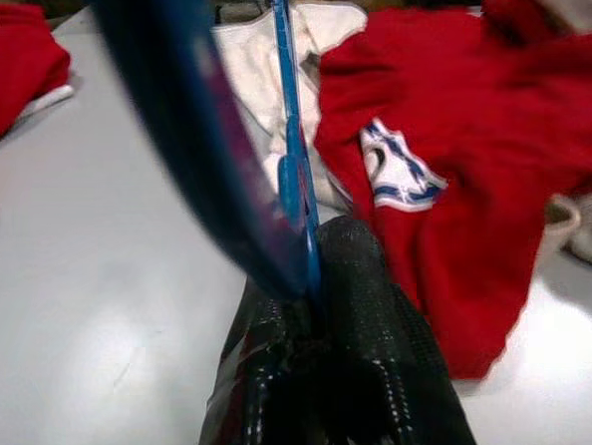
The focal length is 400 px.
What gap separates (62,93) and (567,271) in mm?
423

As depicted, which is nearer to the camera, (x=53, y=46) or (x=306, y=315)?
(x=306, y=315)

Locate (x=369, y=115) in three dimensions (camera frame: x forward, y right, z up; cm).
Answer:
(29.7, 5.4, 7.9)

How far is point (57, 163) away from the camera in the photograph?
0.291 meters

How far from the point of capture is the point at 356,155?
10.64 inches

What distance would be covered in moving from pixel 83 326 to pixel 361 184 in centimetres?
17.4

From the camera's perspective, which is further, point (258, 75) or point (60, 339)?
point (258, 75)

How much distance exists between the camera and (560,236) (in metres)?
0.221

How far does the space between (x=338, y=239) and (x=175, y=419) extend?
0.138 meters

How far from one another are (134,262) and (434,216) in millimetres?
170

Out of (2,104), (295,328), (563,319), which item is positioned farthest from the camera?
(2,104)

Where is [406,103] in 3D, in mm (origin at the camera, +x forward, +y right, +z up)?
(311, 85, 92)

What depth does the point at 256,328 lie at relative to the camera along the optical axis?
0.062 meters

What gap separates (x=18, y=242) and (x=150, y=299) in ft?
0.299

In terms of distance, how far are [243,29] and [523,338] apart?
0.453 m

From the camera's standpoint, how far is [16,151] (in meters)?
0.296

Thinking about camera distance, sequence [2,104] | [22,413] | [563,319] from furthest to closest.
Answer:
1. [2,104]
2. [563,319]
3. [22,413]

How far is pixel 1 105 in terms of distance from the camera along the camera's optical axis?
0.328 meters

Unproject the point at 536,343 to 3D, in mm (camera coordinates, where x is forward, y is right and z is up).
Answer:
(219, 129, -65)

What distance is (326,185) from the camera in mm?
271

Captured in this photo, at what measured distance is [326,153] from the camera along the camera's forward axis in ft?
0.901

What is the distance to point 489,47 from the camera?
1.261ft

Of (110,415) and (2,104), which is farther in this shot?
(2,104)
